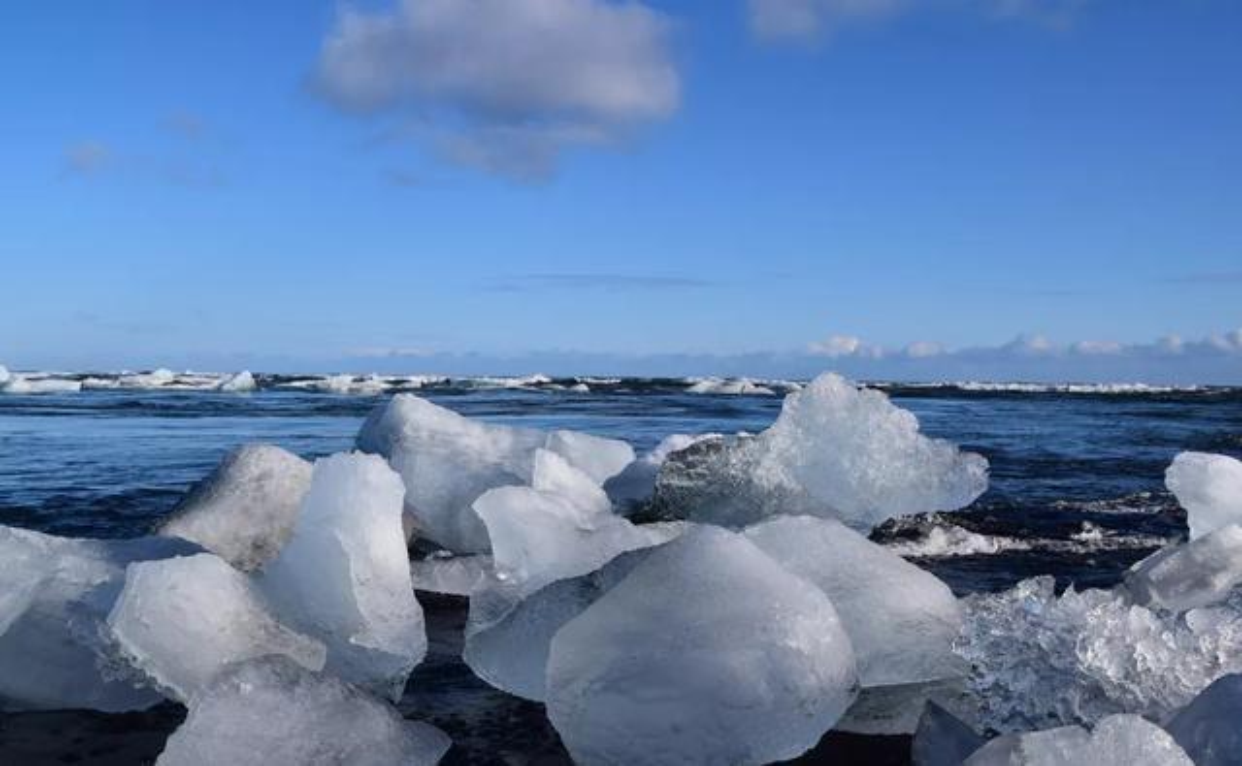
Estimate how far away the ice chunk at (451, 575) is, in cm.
385.2
